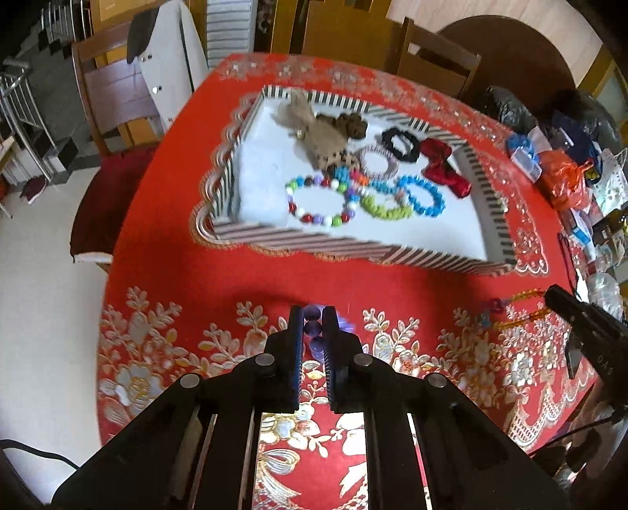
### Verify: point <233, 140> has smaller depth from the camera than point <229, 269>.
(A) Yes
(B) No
B

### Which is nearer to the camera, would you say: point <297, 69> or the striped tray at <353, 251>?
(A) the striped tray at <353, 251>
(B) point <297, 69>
A

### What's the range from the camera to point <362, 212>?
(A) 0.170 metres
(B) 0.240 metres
B

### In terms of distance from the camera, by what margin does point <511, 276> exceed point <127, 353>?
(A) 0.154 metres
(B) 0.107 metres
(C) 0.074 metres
B

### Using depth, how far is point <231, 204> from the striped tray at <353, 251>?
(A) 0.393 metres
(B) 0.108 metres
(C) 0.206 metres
B

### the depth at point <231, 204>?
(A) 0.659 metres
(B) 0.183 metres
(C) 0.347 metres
B

